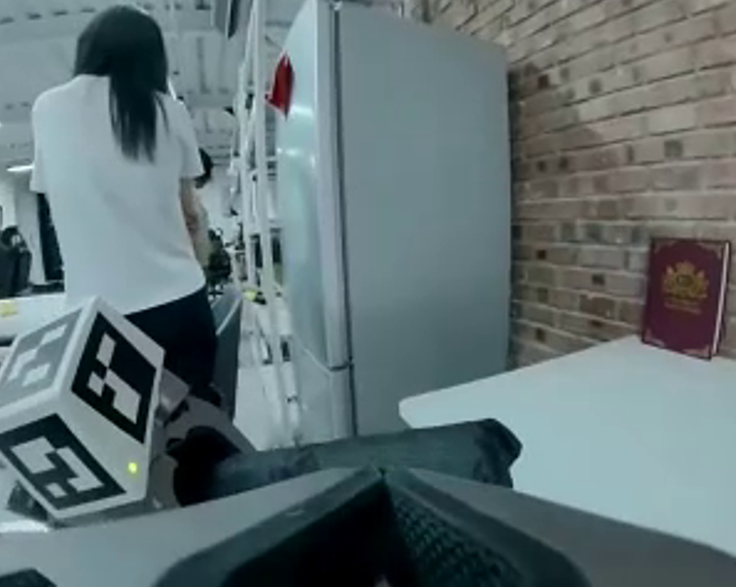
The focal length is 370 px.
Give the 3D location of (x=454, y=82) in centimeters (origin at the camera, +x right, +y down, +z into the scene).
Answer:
(21.5, -53.6, 86.3)

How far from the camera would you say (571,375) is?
1.913ft

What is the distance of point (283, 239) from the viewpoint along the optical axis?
3.817 ft

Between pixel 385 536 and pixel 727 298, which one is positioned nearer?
pixel 385 536

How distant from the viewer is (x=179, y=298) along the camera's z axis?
0.824 meters

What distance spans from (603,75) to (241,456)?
39.88 inches

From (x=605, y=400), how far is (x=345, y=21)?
906 mm

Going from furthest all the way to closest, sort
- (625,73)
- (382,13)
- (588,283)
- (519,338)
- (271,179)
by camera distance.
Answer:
(271,179)
(519,338)
(588,283)
(382,13)
(625,73)

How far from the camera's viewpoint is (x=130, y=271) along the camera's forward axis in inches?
29.05

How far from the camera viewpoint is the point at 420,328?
0.934m

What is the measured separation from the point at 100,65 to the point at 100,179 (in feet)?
0.829

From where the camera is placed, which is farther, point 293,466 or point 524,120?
point 524,120

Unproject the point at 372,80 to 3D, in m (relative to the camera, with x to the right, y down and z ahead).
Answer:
(0.007, -0.483, 0.783)

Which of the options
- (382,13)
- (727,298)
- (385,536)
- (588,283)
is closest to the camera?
(385,536)

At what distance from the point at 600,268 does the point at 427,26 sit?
739 mm

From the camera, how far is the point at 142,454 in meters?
0.160

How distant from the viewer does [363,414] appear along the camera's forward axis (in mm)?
909

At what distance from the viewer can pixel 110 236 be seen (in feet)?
2.296

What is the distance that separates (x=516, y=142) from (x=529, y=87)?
163 millimetres

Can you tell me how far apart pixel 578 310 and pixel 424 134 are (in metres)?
0.595

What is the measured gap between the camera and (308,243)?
904 mm

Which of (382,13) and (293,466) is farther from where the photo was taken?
(382,13)

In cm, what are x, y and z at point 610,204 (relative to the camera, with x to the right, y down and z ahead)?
(56.5, -20.9, 76.5)
